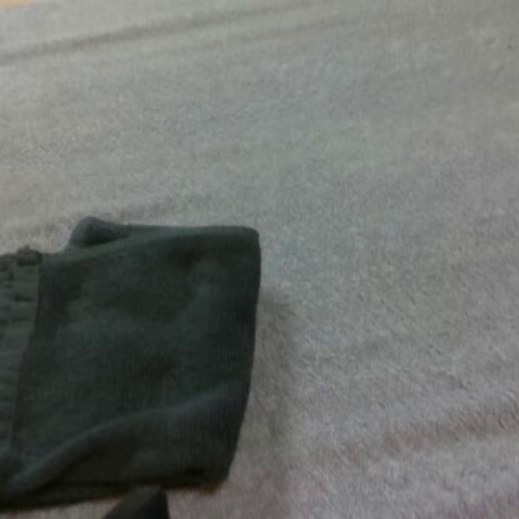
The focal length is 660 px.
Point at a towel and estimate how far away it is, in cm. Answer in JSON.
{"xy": [107, 357], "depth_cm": 33.8}
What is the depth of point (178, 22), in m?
0.560
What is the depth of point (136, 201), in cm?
44.3
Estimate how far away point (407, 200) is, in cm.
44.7
